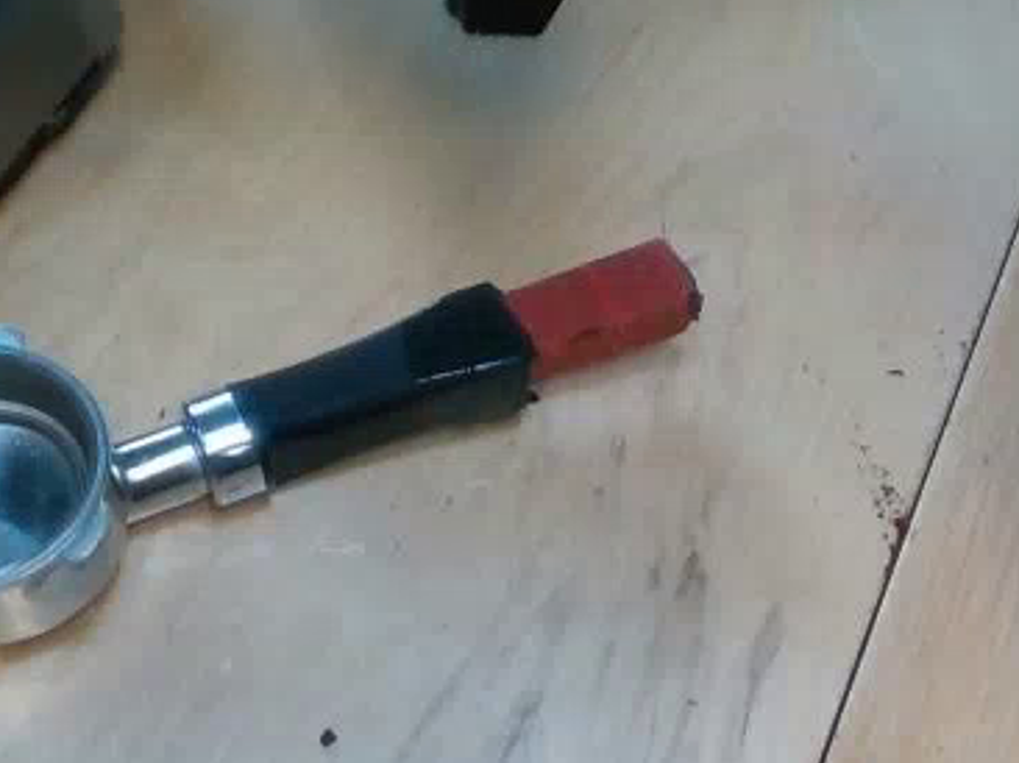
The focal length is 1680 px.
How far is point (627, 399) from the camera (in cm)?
43.0
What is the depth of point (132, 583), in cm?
38.5
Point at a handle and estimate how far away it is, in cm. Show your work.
Location: (455, 366)
Edges: (258, 447), (525, 336)
Size in the image = sqrt((525 - 258)^2 + (447 - 336)^2) = 289 px
Real size ≈ 6.9 cm
Depth = focal length * real size / size in the image = 1680 * 6.9 / 289 = 40.1 cm
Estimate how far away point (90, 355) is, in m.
0.419
